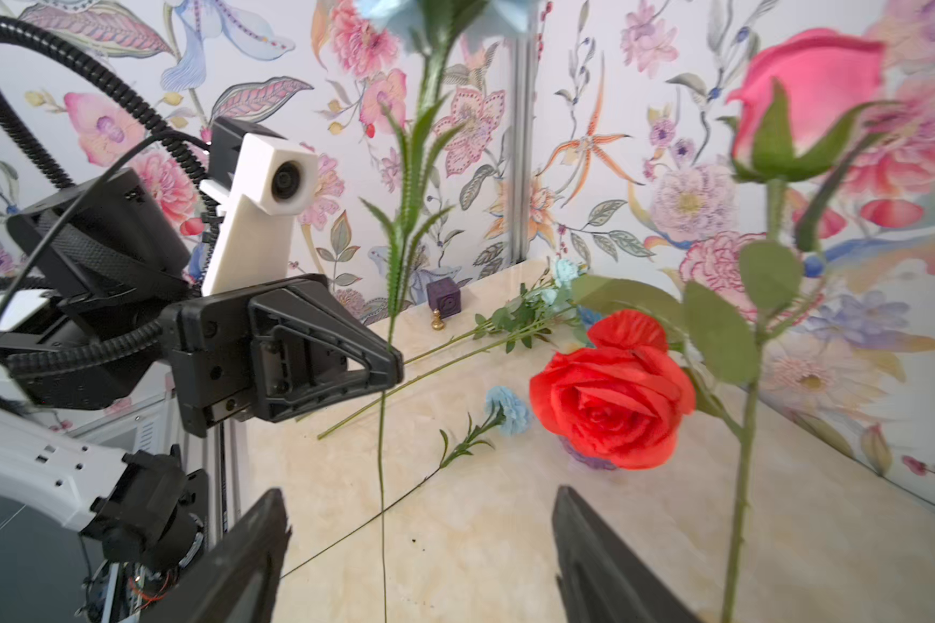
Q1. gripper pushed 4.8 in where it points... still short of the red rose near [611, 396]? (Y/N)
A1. N

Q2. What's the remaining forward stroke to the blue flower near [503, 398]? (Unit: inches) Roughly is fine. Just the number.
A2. 14

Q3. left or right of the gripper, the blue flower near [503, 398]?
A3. right

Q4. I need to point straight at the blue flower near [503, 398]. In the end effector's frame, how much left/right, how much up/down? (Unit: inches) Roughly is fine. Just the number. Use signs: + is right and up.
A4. 5, -10

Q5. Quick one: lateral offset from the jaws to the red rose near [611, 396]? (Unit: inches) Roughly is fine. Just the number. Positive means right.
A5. 4

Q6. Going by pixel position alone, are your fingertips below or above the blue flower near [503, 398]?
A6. below

